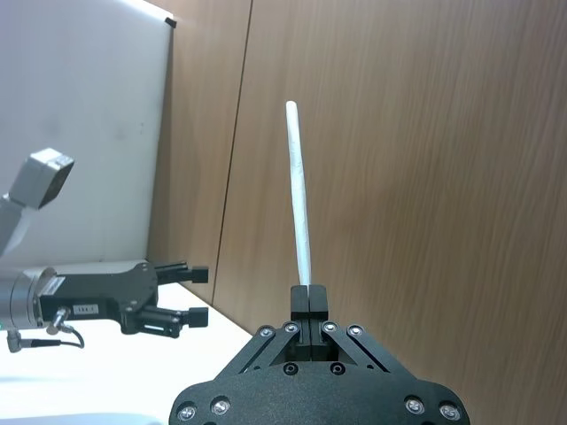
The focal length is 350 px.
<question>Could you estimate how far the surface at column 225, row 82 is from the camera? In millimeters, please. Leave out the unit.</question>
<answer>735</answer>
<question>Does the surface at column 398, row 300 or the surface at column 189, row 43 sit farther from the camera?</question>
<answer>surface at column 189, row 43</answer>
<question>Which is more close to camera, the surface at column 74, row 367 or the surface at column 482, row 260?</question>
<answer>surface at column 482, row 260</answer>
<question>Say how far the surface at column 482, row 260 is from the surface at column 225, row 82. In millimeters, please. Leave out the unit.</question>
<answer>592</answer>
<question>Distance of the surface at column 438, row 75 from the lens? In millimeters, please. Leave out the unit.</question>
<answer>418</answer>
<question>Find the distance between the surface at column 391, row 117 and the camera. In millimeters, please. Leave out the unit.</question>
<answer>463</answer>
